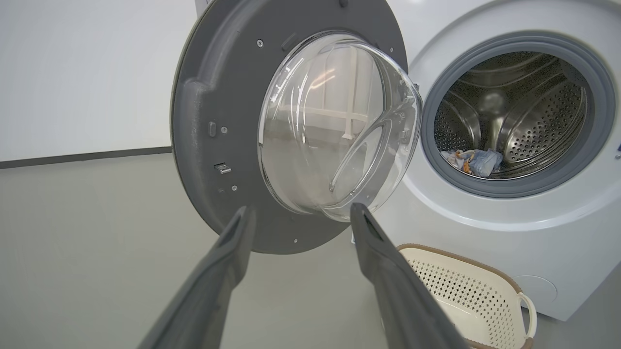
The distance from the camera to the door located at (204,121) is 253 millimetres.
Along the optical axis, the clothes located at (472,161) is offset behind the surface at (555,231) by 142 millimetres.
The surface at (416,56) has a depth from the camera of 485 millimetres.
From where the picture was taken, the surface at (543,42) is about 383 millimetres away.
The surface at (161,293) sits 641 millimetres from the camera.
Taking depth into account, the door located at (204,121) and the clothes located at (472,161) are 653 millimetres apart.
